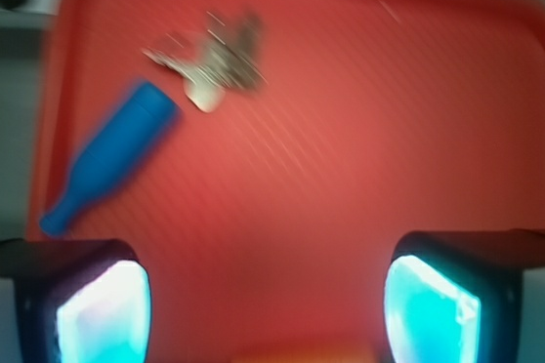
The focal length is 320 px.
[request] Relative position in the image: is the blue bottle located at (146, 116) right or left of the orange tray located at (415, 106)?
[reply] Left
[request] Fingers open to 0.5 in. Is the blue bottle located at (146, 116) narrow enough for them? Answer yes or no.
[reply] No
